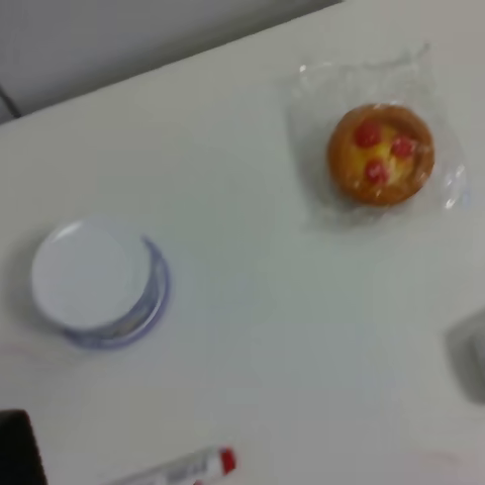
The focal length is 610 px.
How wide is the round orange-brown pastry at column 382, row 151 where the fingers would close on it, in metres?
roughly 0.070 metres
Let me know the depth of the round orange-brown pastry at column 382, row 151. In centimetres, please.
The depth is 40.1 centimetres.
